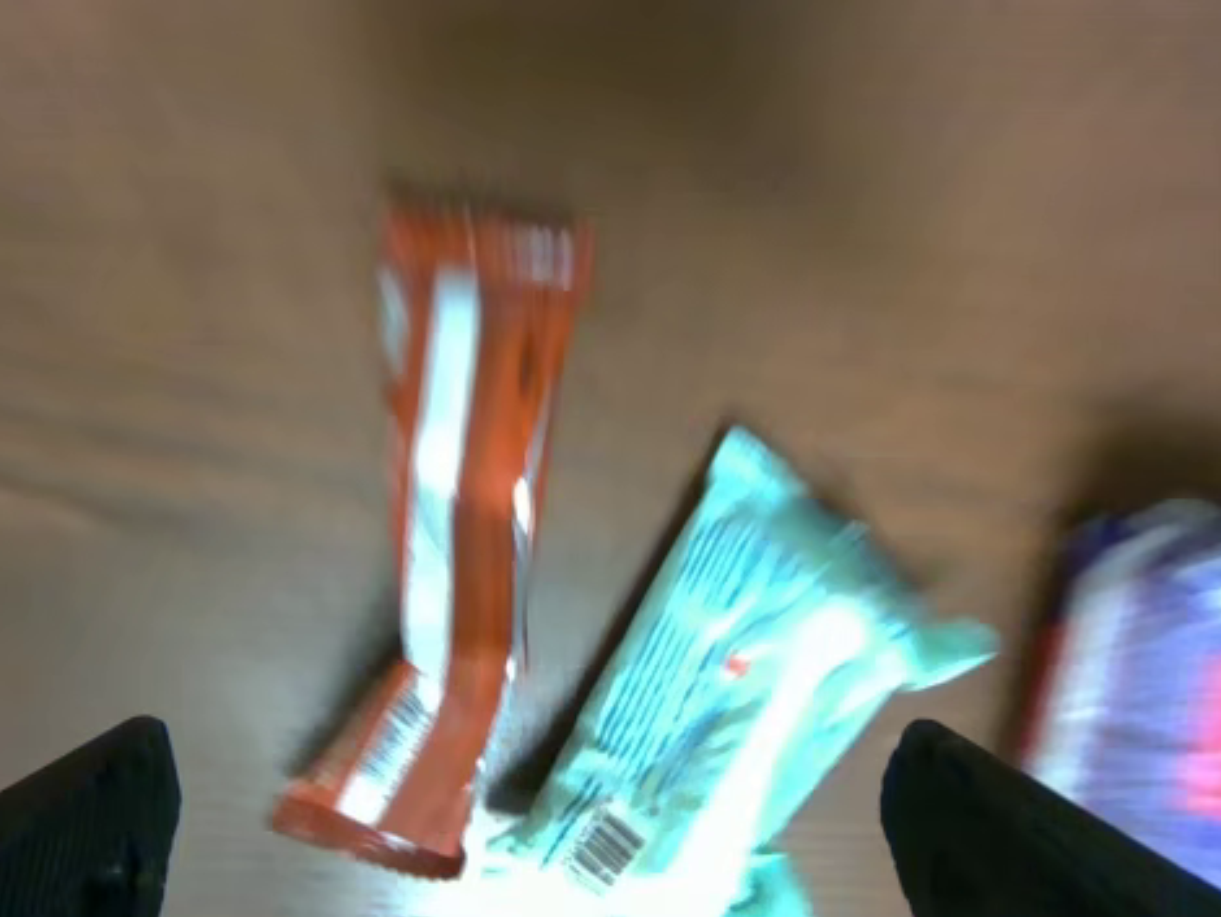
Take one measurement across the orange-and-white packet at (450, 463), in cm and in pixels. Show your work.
True span ≈ 17.2 cm
Opposite edges: (374, 861), (498, 213)
Apparent span = √((498 − 374)² + (861 − 213)²) = 660 px
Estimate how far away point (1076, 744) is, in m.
0.205
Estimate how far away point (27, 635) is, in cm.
21.9
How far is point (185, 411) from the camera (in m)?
0.213
